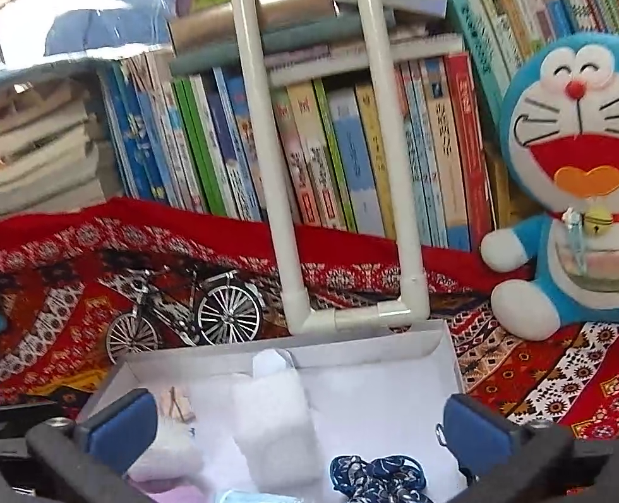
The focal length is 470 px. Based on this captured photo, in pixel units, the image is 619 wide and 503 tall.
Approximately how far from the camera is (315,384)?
37.1 centimetres

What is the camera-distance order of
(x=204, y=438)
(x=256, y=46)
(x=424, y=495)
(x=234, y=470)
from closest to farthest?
(x=424, y=495) → (x=234, y=470) → (x=204, y=438) → (x=256, y=46)

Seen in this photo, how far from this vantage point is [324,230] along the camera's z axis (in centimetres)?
44.6

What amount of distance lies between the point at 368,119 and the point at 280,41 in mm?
113

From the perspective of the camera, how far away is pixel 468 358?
0.356 m

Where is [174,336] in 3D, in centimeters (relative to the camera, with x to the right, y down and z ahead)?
(-13.7, 8.4, 45.5)

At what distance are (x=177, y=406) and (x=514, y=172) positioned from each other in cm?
34.1

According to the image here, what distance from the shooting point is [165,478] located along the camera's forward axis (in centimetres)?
27.1

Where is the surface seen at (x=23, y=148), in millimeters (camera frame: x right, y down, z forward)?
(-306, -116, 431)

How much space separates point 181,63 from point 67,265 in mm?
234

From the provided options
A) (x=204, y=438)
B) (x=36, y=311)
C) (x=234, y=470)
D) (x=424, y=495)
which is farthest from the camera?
(x=36, y=311)

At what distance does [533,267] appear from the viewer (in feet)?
1.259

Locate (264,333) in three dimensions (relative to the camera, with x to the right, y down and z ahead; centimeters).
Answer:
(-4.3, 7.7, 43.9)

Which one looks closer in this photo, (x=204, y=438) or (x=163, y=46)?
(x=204, y=438)

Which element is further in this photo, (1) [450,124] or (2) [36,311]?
(2) [36,311]

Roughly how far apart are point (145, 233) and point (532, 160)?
1.183 ft

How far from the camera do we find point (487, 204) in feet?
1.374

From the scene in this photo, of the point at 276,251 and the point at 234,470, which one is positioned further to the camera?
the point at 276,251

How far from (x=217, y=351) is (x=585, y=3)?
503mm

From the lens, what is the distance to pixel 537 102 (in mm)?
313

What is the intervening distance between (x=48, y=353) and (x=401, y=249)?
0.414 meters

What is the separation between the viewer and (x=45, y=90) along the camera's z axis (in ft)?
1.370

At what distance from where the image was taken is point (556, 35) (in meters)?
0.392
